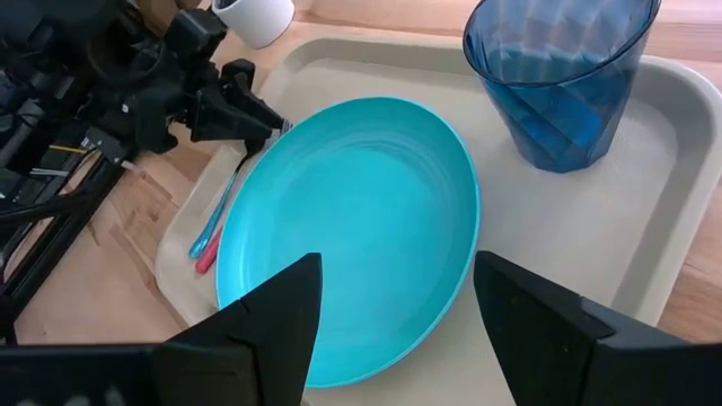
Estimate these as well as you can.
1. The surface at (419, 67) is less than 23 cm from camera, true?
no
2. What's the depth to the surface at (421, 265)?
28.4 cm or so.
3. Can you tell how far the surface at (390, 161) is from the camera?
Estimated at 34.3 cm.
